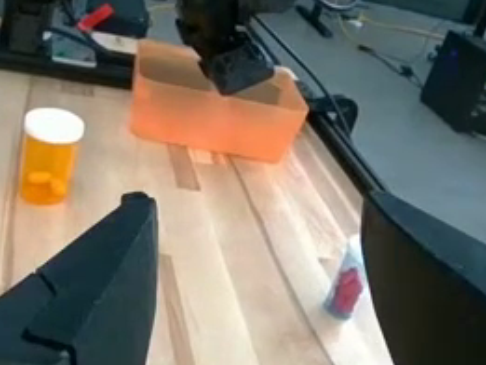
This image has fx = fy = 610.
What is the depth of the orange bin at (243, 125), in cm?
61.4
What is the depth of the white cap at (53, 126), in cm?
46.5
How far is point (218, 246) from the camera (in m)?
0.490
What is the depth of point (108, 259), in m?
0.079
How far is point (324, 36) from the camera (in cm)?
460.8
